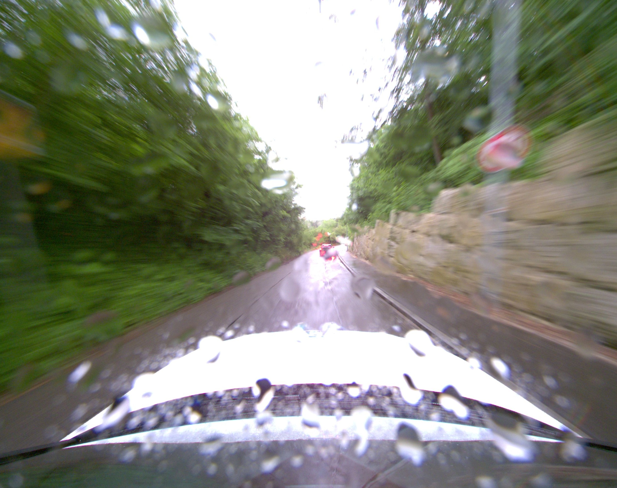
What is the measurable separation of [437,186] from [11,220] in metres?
11.1

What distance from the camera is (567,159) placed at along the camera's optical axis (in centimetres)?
328

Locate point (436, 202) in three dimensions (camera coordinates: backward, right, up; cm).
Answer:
(-705, 378, 122)

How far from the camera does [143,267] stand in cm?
545

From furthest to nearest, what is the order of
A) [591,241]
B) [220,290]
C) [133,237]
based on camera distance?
1. [220,290]
2. [133,237]
3. [591,241]

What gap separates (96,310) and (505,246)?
7.24 m

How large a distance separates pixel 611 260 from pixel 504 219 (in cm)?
163

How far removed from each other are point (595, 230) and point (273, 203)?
14172 mm

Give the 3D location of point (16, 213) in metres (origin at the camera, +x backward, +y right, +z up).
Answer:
(-3.83, -4.92, 0.48)

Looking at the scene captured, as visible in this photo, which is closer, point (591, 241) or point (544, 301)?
point (591, 241)

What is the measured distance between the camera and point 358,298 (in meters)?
6.58

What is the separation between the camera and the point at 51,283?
3.68 metres

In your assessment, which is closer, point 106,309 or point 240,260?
point 106,309

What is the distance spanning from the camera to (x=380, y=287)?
6999 mm

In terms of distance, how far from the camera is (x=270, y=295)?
6944 millimetres

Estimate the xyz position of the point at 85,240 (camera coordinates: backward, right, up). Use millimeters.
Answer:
(-4724, -4652, 53)

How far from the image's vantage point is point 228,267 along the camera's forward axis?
8.31 m

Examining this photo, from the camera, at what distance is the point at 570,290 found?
3203 millimetres

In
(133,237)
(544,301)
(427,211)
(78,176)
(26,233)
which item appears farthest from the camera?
(427,211)

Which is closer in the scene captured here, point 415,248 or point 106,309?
point 106,309

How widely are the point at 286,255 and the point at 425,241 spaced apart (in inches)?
579

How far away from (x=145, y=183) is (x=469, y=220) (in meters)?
9.30

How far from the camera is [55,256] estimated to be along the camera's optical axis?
3.71m
